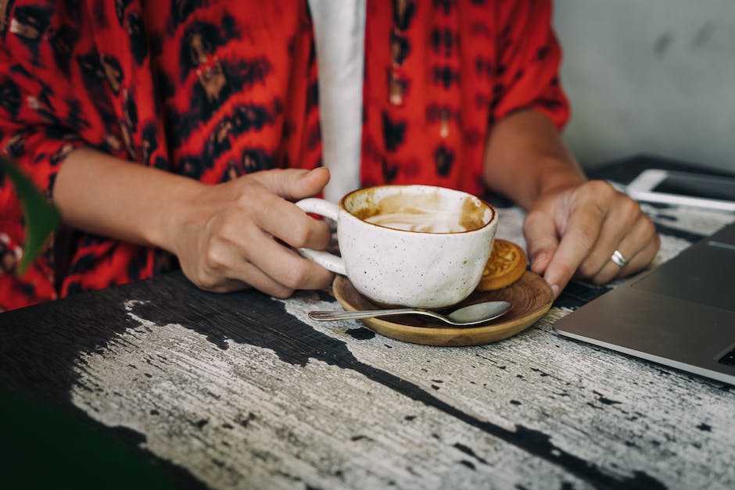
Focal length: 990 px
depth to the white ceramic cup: 61.2 centimeters.
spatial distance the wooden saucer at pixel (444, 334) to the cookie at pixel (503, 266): 10.4 centimeters.
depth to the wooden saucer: 62.6 centimeters.
